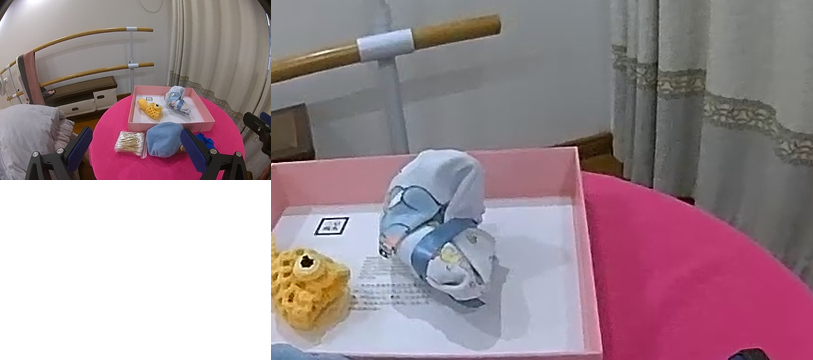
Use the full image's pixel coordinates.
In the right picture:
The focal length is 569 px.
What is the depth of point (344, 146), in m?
1.69
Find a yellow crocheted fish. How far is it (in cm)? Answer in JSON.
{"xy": [301, 290], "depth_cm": 38.3}
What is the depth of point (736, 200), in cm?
140.4
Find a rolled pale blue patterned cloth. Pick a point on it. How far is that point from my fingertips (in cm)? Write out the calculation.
Where the fingertips would meet: pixel (484, 351), depth ≈ 12.9 cm
Rolled pale blue patterned cloth: pixel (437, 235), depth ≈ 38.3 cm
Ahead = object depth - fingertip depth = 38.3 - 12.9 = 25.4 cm
Right of the fingertips ≈ -3.0 cm
Down from the fingertips ≈ -1.0 cm
Total distance = √(ahead² + right² + down²) = √(25.4² + (-3.0)² + (-1.0)²) = 25.6 cm
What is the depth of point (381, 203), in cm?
52.1
